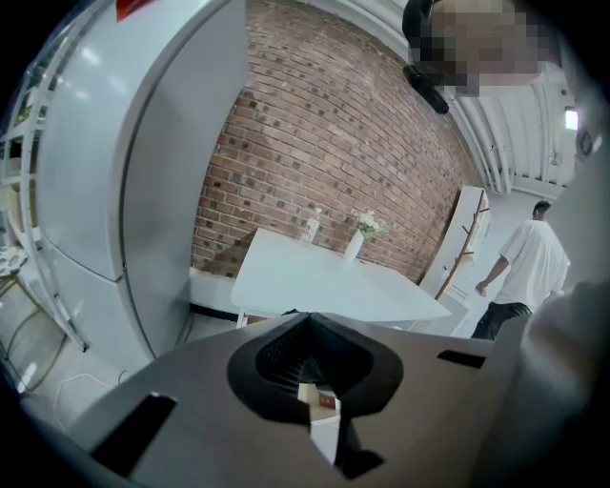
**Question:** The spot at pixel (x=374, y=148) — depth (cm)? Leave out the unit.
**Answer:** 77.5

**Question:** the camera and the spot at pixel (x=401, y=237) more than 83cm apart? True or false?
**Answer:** True

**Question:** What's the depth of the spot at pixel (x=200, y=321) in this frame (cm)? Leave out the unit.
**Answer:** 76.1

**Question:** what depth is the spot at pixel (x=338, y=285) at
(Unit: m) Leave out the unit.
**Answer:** 0.512

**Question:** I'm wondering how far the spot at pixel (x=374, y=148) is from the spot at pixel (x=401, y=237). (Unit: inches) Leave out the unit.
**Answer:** 29.5

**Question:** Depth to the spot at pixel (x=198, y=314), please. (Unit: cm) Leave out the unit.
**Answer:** 80.1

